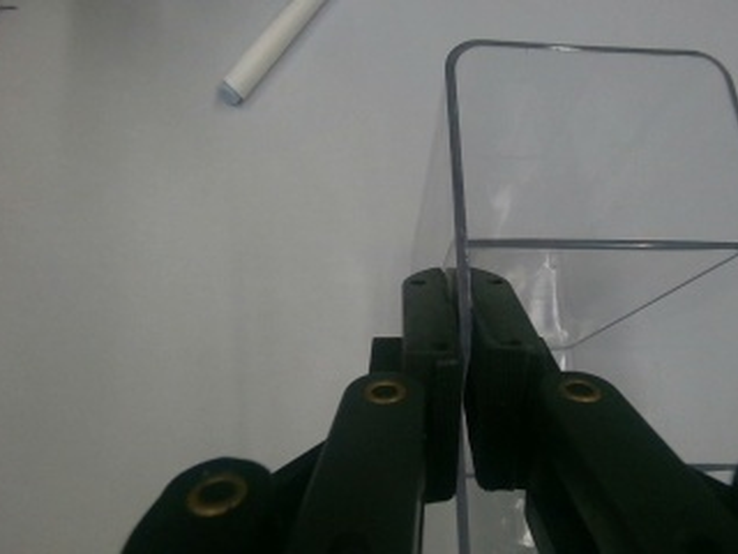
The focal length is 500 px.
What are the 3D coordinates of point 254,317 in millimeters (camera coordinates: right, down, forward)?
(-47, 17, 210)

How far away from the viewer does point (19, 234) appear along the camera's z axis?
21.4cm

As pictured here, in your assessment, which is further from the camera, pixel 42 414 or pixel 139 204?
pixel 139 204

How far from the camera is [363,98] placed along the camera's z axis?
25.8 centimetres

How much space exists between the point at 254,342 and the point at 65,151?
123 mm

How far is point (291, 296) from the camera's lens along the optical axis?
215 mm

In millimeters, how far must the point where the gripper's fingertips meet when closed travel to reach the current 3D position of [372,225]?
124

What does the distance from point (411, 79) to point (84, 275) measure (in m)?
0.182

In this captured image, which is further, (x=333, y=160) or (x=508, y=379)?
(x=333, y=160)

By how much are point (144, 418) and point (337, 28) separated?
216 millimetres

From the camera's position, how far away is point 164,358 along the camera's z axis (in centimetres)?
20.0

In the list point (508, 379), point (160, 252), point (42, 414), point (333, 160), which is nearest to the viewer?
point (508, 379)

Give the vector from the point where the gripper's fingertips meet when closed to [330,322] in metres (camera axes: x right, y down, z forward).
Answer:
(-0.031, 0.012, 0.101)

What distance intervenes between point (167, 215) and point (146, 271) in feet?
0.087

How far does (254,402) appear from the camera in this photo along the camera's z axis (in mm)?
197

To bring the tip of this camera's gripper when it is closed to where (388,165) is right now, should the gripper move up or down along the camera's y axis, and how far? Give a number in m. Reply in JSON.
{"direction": "up", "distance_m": 0.061}

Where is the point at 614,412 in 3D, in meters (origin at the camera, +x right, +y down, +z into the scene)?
(0.030, 0.016, 0.058)

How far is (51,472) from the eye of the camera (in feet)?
0.599

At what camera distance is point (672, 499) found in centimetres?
4.7

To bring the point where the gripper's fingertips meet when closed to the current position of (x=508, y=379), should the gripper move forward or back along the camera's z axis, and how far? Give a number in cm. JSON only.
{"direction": "back", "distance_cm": 4.3}

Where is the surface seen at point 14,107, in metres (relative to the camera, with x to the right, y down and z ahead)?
(-0.160, -0.077, 0.236)

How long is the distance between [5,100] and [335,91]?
150 mm

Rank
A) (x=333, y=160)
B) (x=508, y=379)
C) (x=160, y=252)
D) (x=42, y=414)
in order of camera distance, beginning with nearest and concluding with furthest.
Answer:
1. (x=508, y=379)
2. (x=42, y=414)
3. (x=160, y=252)
4. (x=333, y=160)

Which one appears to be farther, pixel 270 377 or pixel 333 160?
pixel 333 160

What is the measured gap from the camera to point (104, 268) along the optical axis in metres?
0.211

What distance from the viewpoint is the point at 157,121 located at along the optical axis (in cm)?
24.0

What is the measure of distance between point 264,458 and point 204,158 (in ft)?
0.445
